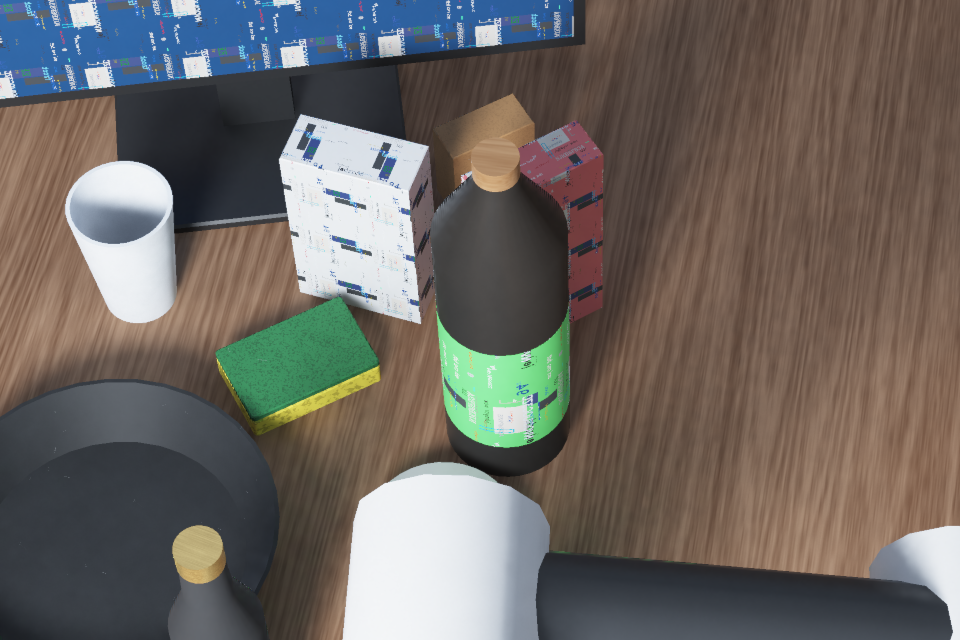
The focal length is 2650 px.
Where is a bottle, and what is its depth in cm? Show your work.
Location: (503, 315)
Edge pixels: (436, 308), (568, 305)
Span in pixels = sqrt((568 - 436)**2 + (308 - 305)**2) = 132 px
Real span ~ 8.6 cm
Depth = focal length * real span / span in pixels = 2650 * 8.6 / 132 = 172.7 cm
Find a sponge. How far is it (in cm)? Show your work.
Location: (298, 365)
Edge pixels: (233, 394), (364, 335)
Span in pixels = sqrt((364 - 233)**2 + (394 - 335)**2) = 144 px
Real span ~ 10.3 cm
Depth = focal length * real span / span in pixels = 2650 * 10.3 / 144 = 189.5 cm
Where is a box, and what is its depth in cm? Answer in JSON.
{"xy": [360, 217], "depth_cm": 184.1}
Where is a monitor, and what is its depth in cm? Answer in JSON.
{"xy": [249, 77], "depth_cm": 196.7}
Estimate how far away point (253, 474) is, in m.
1.83
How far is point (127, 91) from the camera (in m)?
1.96
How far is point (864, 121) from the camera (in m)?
2.02
